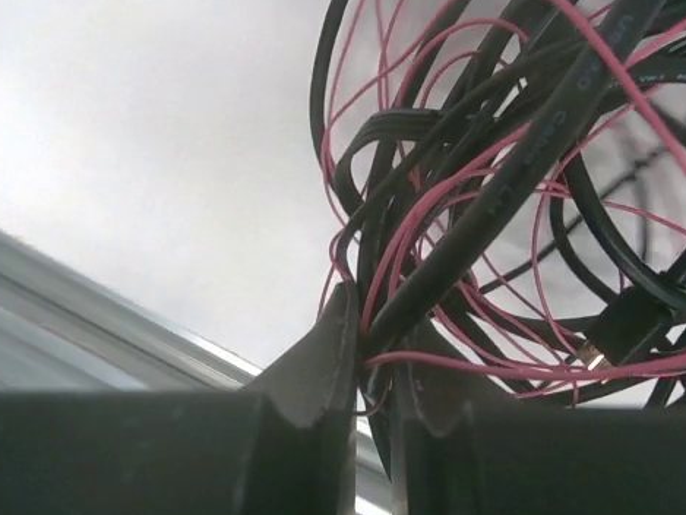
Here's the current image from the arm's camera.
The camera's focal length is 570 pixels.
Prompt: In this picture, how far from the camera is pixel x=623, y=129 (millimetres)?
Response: 219 mm

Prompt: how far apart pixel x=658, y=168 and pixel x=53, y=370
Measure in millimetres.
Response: 301 mm

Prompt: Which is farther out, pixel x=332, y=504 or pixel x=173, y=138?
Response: Pixel x=173, y=138

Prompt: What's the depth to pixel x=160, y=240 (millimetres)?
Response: 266 mm

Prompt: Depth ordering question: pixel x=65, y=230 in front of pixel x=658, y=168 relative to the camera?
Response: No

